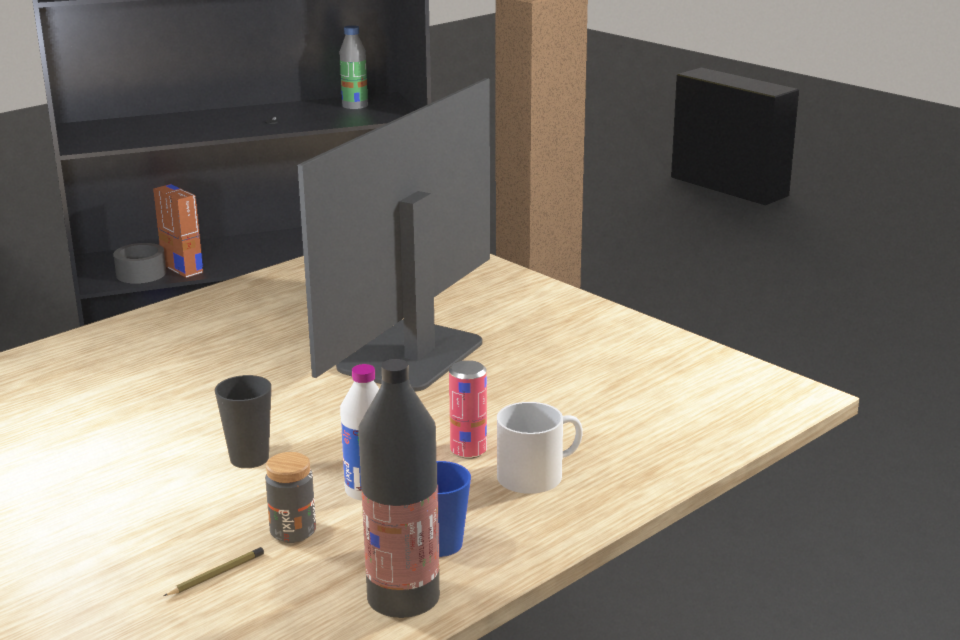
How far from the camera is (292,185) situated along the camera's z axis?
2.901 m

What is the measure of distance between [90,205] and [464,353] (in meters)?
1.019

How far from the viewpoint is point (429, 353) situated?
7.203 ft

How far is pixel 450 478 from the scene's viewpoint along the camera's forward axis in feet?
5.606

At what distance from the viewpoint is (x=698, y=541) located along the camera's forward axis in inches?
111.82

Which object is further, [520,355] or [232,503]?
[520,355]

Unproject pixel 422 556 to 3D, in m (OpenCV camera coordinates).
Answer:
(-0.067, 0.274, 1.550)

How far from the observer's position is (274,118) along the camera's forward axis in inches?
106.41

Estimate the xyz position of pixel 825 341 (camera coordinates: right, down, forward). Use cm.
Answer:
(96.2, 6.0, 372.6)

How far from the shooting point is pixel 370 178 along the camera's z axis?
1.986 metres

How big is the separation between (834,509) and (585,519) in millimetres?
1358

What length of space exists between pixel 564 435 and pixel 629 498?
0.190m

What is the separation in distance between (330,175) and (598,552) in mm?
647

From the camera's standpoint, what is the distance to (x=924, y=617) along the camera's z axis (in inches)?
102.33

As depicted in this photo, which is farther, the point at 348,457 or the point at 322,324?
the point at 322,324

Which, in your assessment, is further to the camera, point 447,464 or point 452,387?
point 452,387

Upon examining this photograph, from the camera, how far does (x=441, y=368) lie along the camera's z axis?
2146 millimetres
